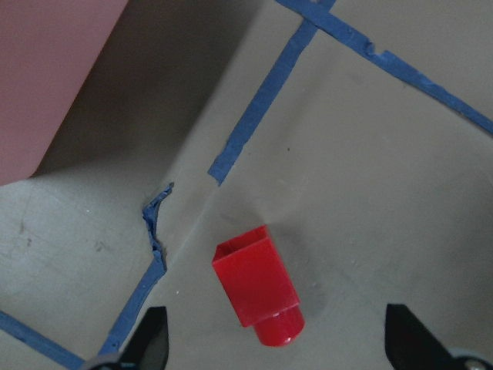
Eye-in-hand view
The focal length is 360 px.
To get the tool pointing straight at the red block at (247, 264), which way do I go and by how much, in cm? 1.2 left / 1.8 up
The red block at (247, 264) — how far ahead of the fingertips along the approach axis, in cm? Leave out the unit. 1.5
